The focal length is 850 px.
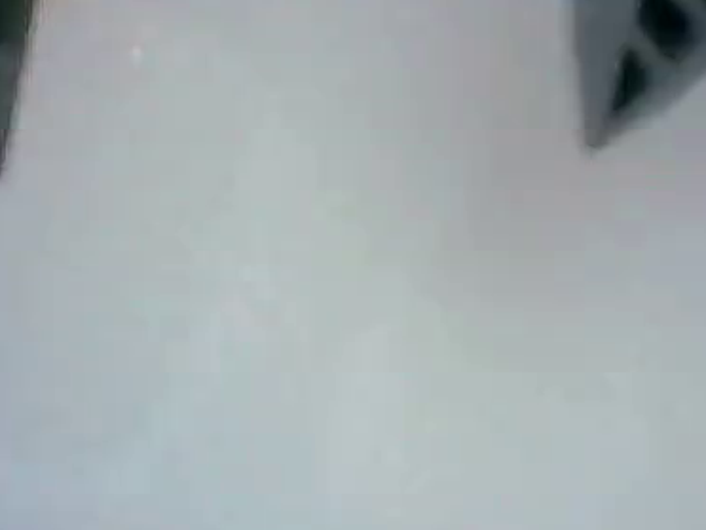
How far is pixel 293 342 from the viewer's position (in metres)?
0.18

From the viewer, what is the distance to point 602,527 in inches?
7.28

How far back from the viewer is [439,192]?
18.3cm

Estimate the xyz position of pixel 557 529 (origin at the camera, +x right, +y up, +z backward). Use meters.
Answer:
(0.043, -0.056, -0.184)

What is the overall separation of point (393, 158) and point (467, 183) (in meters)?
0.02

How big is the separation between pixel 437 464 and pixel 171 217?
7.7 centimetres

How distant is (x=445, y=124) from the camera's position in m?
0.18

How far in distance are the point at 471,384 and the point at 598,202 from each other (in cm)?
4.7

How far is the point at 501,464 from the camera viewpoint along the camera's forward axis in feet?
0.60

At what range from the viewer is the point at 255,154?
0.18 metres

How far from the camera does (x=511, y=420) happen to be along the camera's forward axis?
0.608ft

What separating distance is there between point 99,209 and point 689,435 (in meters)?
0.13

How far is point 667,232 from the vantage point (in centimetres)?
18.9

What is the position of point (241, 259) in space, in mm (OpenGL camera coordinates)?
(-23, 1, -178)

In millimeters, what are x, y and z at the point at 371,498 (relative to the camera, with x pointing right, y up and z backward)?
(4, -50, -181)

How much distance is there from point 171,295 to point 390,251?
47 millimetres

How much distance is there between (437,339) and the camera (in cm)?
18.2

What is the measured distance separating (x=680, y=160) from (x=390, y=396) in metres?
0.08
